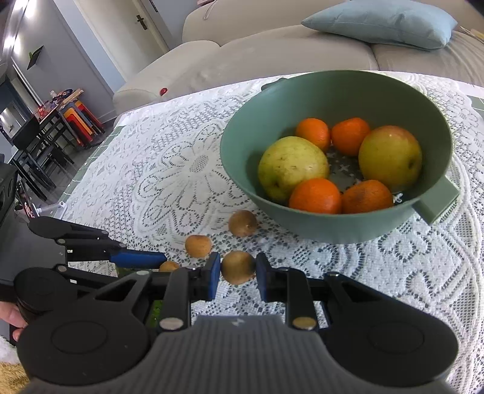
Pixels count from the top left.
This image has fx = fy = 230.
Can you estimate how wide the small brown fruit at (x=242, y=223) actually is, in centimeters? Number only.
2.7
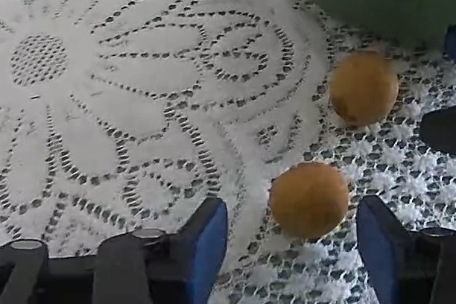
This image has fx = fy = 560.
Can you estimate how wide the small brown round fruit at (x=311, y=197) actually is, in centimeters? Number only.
2.4
